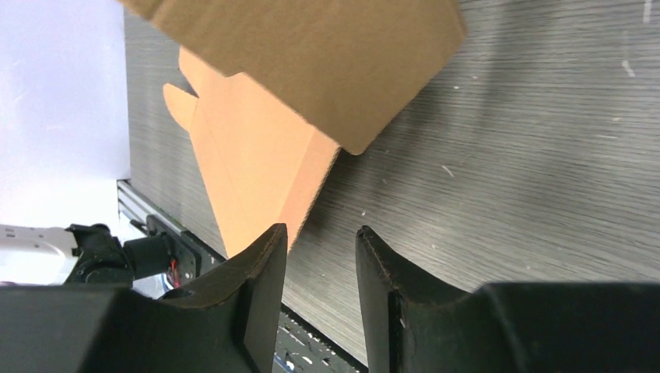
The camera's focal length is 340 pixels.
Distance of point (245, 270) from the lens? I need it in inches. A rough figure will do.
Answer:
Approximately 4 in.
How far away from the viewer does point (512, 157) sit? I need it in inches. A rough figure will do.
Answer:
About 7 in.
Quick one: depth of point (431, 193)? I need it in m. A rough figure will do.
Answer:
It's roughly 0.22 m from the lens.
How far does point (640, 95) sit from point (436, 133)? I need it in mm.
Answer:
They're about 96 mm apart.
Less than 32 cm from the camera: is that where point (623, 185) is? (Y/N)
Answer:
Y
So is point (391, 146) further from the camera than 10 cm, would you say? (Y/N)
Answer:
Y
